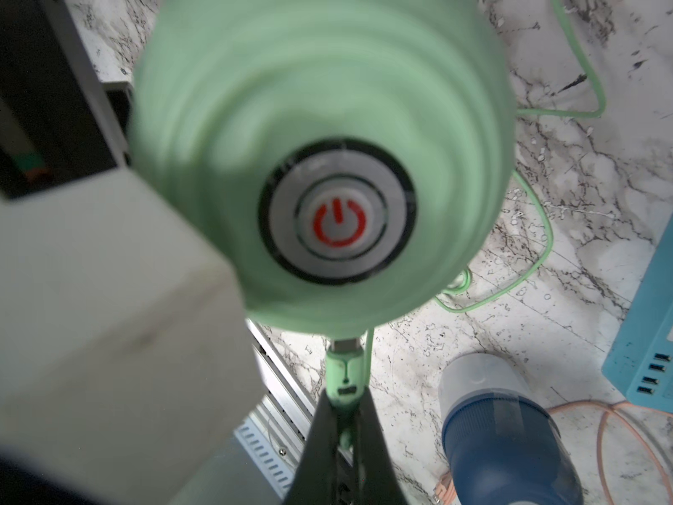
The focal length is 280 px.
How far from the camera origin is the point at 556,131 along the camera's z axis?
0.218 metres

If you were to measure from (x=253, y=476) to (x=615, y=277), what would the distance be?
1.579 feet

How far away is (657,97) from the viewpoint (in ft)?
0.652

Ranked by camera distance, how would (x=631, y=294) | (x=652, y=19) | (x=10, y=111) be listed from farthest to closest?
(x=631, y=294) → (x=652, y=19) → (x=10, y=111)

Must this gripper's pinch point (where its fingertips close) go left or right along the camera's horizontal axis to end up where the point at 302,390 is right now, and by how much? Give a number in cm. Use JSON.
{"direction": "left", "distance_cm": 4.4}

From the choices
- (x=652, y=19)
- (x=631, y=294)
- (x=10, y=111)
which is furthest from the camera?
(x=631, y=294)

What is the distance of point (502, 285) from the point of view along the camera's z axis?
0.863ft

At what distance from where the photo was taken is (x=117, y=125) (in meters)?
0.079

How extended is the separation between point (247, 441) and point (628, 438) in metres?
0.433

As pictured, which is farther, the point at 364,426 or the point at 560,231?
the point at 560,231

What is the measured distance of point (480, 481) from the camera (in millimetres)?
198

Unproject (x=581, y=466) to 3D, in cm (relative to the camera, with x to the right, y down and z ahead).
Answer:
(26.5, 21.4, 30.2)

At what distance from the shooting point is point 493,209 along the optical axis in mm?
69

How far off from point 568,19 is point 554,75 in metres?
0.034

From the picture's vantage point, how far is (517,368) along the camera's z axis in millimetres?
284

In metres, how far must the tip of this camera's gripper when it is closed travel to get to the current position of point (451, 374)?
0.225

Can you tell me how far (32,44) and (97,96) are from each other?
0.042 ft

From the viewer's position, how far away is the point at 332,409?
0.272 ft

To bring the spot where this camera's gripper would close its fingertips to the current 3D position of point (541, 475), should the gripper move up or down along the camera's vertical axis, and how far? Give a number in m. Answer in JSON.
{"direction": "down", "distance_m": 0.088}

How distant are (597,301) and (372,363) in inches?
8.67

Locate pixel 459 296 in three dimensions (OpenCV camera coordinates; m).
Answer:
(0.121, 0.040, 0.274)

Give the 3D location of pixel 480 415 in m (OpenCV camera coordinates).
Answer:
(0.113, 0.119, 0.221)

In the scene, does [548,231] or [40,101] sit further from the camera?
[548,231]

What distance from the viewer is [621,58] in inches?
7.74

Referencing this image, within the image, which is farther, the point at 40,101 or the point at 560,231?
the point at 560,231

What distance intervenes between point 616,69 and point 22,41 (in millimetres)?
318

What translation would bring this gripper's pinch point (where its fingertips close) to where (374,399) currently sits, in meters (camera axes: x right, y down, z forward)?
(0.042, 0.110, 0.234)
